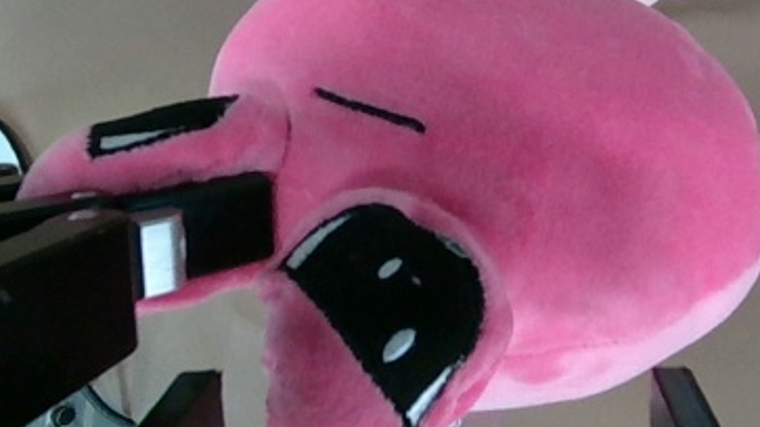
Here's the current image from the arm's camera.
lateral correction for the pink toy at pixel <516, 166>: Right.
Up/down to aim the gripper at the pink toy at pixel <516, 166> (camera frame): Up.
